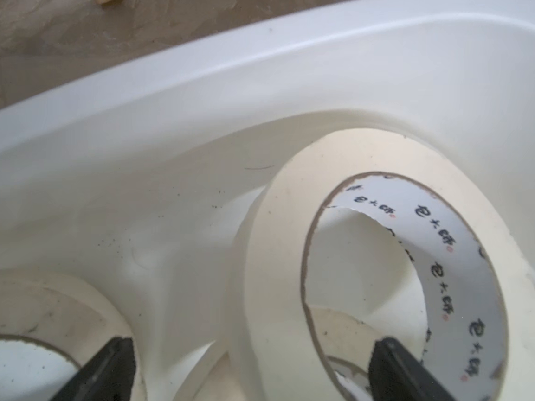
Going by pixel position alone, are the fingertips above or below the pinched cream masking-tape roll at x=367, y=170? below
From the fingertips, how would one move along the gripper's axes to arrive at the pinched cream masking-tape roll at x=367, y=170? right by 4.0cm, then up by 3.9cm, then forward by 3.9cm
